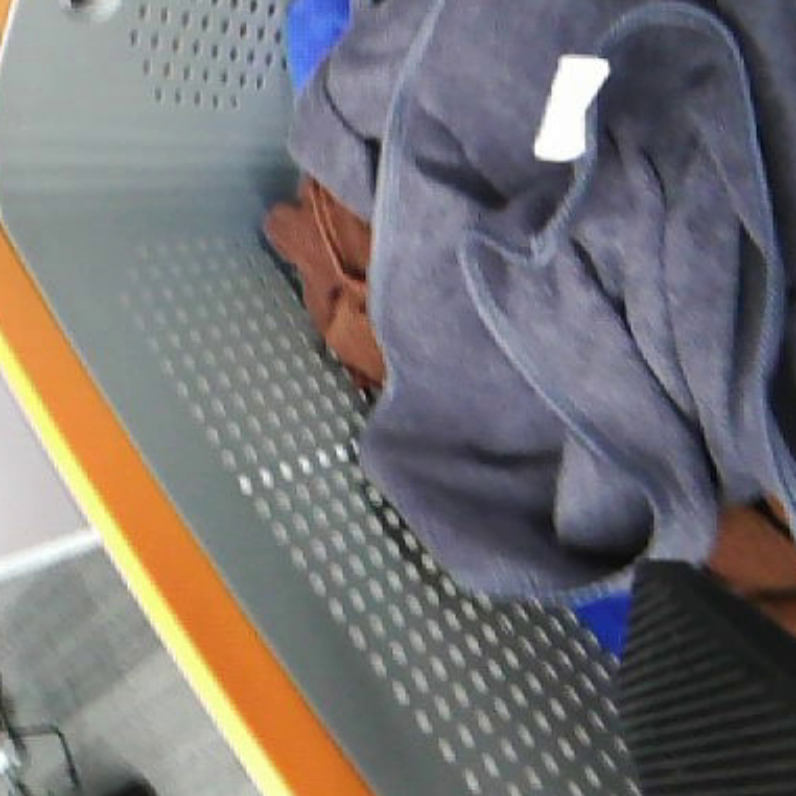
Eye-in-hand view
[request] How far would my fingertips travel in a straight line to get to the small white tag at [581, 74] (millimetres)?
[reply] Close to 191 millimetres.
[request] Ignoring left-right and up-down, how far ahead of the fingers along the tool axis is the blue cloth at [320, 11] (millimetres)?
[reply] About 328 millimetres along the axis.
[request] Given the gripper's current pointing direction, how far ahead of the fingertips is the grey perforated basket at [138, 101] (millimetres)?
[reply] Something like 311 millimetres.
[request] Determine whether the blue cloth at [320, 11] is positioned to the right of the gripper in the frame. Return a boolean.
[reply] true
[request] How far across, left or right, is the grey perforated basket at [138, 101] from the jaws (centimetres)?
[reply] Roughly 6.0 centimetres left.
